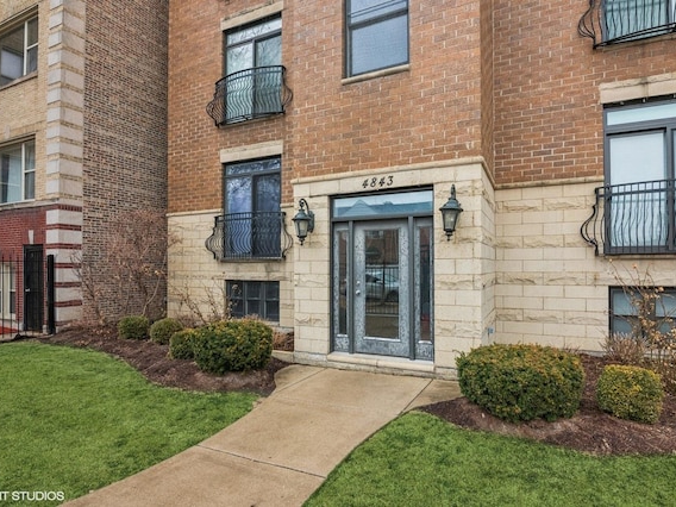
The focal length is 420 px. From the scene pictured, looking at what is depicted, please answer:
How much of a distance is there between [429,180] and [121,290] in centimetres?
879

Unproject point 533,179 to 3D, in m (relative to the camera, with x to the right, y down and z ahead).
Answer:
(3.47, -1.32, 7.33)

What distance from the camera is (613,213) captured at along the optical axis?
270 inches

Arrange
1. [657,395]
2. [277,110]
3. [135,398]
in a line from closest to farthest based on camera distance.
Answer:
[657,395], [135,398], [277,110]

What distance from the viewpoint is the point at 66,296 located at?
10.1 metres

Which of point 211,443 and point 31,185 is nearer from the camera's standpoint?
point 211,443

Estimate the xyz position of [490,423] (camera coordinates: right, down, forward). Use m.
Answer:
(1.63, 1.81, 4.42)

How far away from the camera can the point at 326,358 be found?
712 centimetres

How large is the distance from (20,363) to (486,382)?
26.0 feet

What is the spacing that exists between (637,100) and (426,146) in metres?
3.65

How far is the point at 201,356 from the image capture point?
6234mm

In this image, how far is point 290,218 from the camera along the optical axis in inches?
371

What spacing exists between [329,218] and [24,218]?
8541 millimetres

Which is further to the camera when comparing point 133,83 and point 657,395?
point 133,83

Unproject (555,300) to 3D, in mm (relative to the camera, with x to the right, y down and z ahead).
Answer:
(3751, 812, 7132)

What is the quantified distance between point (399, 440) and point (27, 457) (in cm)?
361

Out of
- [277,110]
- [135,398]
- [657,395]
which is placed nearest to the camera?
[657,395]

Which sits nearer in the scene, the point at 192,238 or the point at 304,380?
the point at 304,380

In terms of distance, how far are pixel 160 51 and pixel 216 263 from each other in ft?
22.0

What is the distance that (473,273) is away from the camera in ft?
20.1

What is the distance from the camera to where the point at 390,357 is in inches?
268

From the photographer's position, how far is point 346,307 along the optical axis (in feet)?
23.5

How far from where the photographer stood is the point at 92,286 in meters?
10.3
